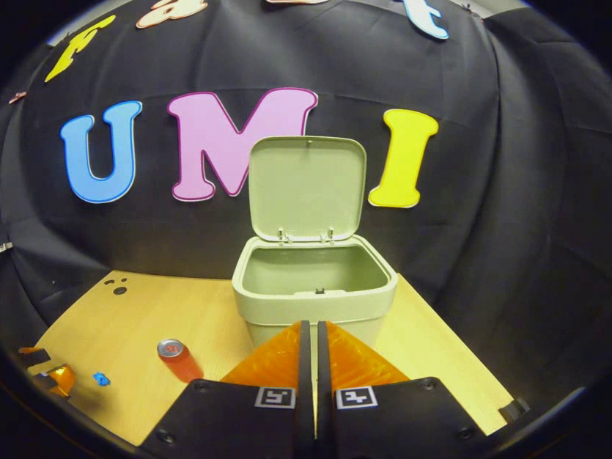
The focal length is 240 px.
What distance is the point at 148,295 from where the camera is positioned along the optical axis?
614 millimetres

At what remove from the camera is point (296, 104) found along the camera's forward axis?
45.8cm

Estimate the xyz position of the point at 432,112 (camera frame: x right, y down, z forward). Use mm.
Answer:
(335, -350, 485)

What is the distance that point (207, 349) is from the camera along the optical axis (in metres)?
0.438

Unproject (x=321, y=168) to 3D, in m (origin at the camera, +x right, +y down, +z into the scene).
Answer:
(0.024, -0.111, 0.365)

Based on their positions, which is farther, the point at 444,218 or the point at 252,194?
the point at 444,218

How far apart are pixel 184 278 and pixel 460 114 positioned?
106.9 centimetres

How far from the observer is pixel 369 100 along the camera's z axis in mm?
468

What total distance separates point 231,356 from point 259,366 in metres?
0.437

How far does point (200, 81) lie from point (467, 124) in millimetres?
730

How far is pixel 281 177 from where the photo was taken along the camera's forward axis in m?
0.365

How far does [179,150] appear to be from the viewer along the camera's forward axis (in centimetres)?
47.6

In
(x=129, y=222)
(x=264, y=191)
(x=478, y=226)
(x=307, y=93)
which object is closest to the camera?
(x=264, y=191)

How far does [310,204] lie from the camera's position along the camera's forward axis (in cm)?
38.9

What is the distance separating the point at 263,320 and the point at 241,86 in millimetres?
520

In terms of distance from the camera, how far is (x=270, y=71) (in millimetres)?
413

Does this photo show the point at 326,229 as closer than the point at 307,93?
Yes

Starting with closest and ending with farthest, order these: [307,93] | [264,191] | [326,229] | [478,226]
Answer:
[264,191], [326,229], [307,93], [478,226]

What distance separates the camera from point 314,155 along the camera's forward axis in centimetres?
35.6

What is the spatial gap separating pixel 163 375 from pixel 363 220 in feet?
2.181

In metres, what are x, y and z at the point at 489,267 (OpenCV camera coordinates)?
(0.621, 0.153, 0.613)

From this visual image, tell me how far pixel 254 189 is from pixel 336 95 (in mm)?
327
